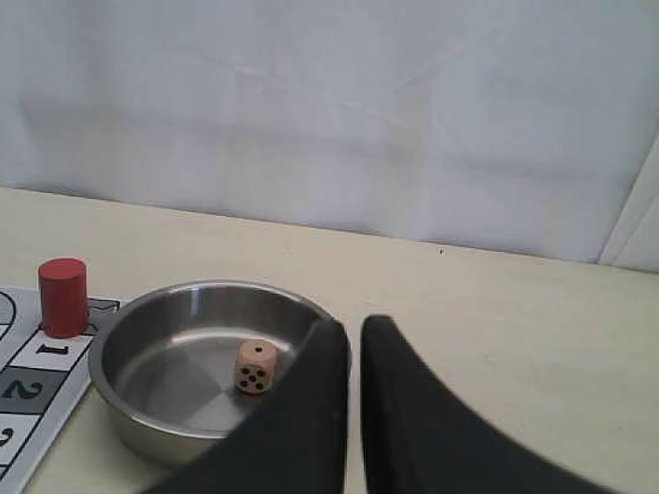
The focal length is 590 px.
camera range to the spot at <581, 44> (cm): 61
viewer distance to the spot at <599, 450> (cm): 44
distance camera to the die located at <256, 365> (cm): 43
